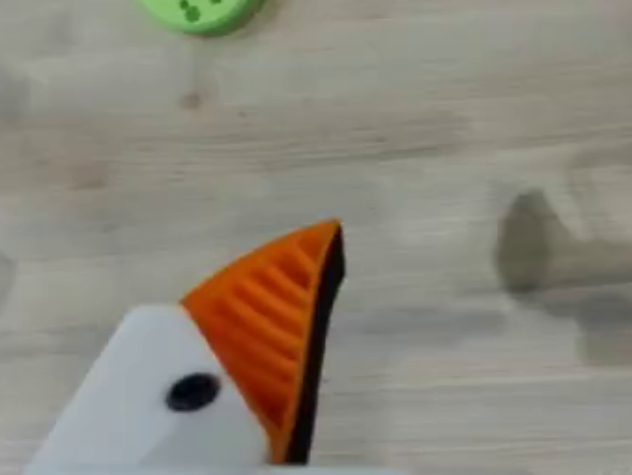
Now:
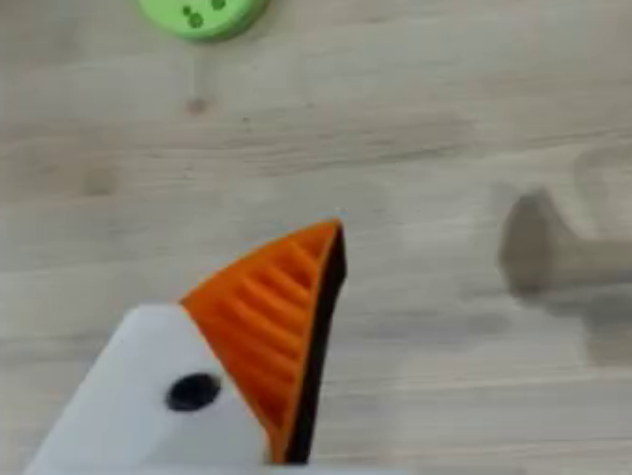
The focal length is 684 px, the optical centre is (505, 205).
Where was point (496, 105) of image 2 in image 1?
[494, 103]
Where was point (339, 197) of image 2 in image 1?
[334, 194]
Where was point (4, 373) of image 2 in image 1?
out of view
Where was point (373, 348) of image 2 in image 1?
[367, 346]
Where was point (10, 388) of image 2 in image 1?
[0, 381]
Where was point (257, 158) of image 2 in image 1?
[252, 153]
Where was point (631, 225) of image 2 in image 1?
[627, 225]
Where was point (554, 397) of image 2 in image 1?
[548, 396]
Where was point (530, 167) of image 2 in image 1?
[526, 166]
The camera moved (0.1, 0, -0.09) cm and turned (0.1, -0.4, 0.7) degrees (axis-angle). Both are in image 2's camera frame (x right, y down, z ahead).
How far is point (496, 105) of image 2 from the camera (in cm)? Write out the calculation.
Same point in image 1: (494, 103)
Lens distortion: small
Corrected for the turn = (494, 103) rotated by (-0.1, 0.4, -0.7) degrees = (498, 104)
Shift in x = 498 - 496 = 2 px, too small to triangulate
Depth ~ 43.2 cm
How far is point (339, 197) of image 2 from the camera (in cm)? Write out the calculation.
Same point in image 1: (334, 194)
Lens distortion: small
Corrected for the turn = (334, 194) rotated by (-0.1, 0.4, -0.7) degrees = (339, 197)
Shift in x = 339 - 339 = 0 px, too small to triangulate
Depth ~ 44.6 cm
